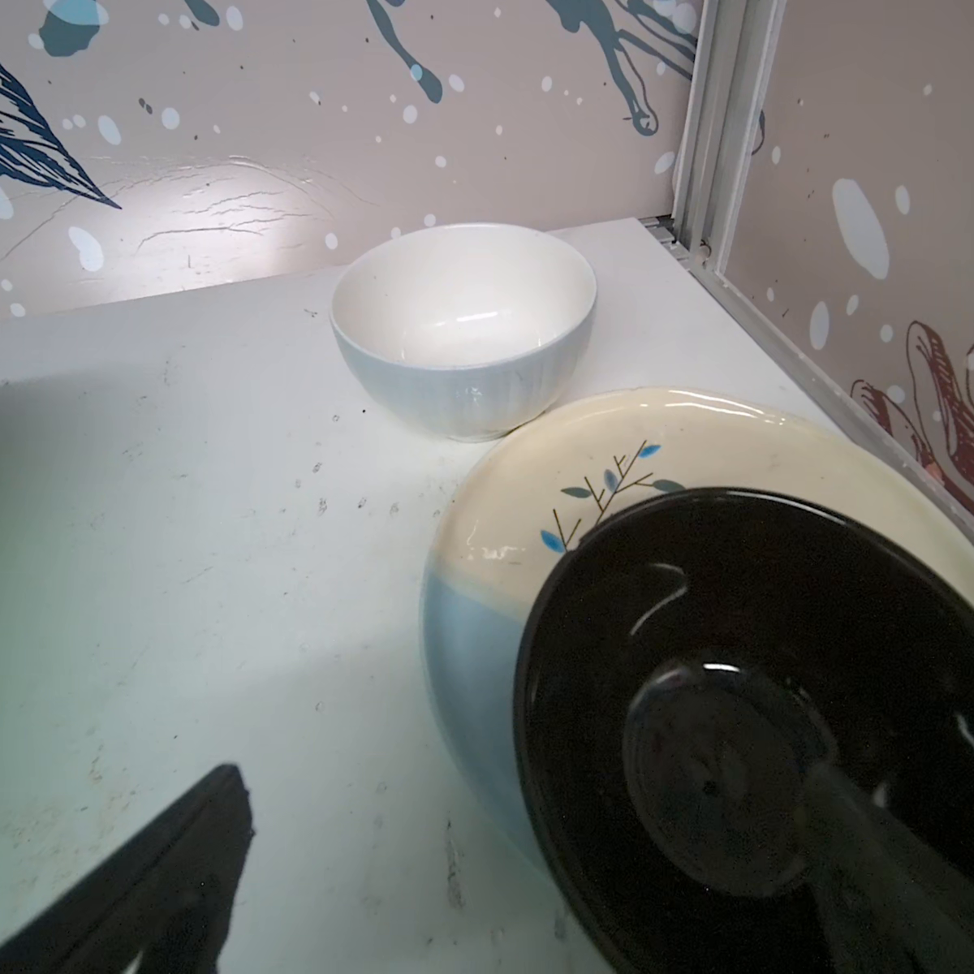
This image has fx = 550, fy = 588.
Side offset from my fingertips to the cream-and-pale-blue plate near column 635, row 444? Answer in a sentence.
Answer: It's 2.1 inches to the right.
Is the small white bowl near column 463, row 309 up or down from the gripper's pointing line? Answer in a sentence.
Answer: You'd move up.
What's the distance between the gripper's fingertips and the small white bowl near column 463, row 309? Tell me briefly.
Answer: 10.3 inches.
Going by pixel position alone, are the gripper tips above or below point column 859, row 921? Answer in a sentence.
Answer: In the photo, the gripper tips are above point column 859, row 921.
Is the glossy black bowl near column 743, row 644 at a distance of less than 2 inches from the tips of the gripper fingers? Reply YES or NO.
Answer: NO
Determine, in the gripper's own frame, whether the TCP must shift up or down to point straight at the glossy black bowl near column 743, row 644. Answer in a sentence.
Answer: The gripper should go down.
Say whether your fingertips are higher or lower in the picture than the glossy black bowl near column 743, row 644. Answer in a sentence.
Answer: In the picture, the fingertips appear lower than the glossy black bowl near column 743, row 644.
